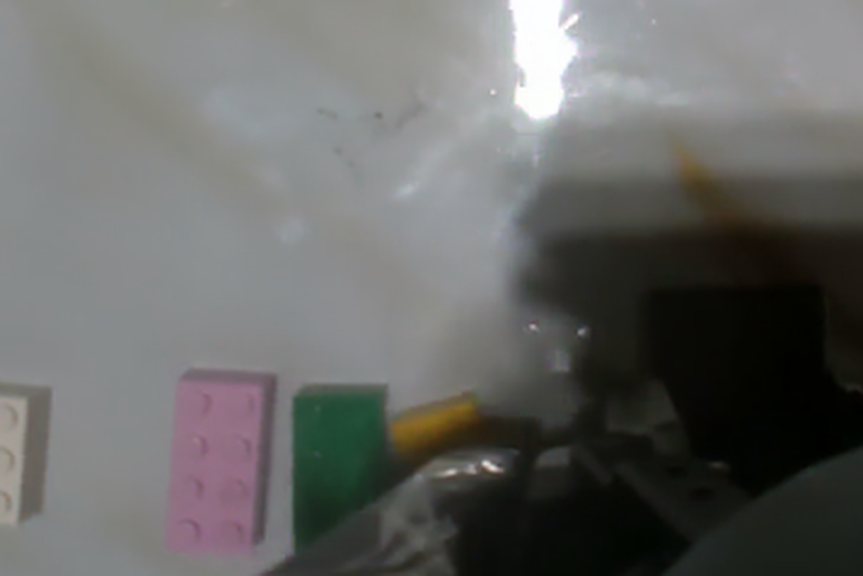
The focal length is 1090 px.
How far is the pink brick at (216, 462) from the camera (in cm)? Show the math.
Physical size ≈ 1.8 cm
Opposite edges: (171, 459), (268, 466)
Apparent size = sqrt((268 - 171)^2 + (466 - 459)^2) = 97 px
Depth = focal length * physical size / apparent size = 1090 * 1.8 / 97 = 20.2 cm
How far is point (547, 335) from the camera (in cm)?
21.1
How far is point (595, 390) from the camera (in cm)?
21.1
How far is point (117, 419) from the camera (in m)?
0.211
